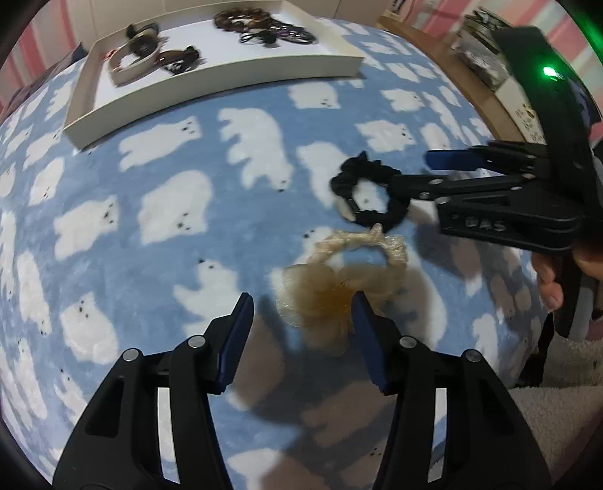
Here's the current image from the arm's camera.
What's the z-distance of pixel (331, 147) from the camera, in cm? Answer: 19.2
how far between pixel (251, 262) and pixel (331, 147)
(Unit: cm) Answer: 12.1
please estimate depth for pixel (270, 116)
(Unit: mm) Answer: 187
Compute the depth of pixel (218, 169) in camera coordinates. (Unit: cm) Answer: 16.1
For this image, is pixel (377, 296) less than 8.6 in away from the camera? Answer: yes
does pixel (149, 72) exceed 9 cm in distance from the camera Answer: yes
